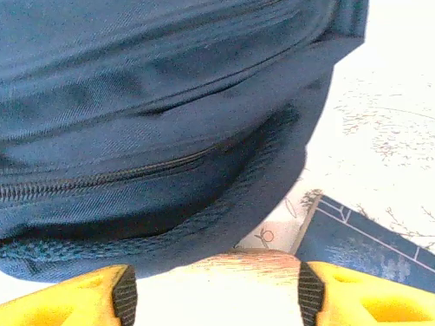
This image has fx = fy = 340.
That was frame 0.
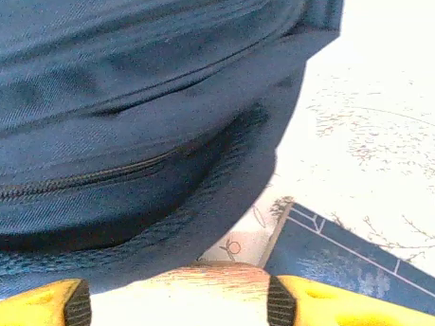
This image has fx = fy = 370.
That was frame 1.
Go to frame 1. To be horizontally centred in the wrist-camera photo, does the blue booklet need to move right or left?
Left.
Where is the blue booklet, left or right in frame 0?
Right.
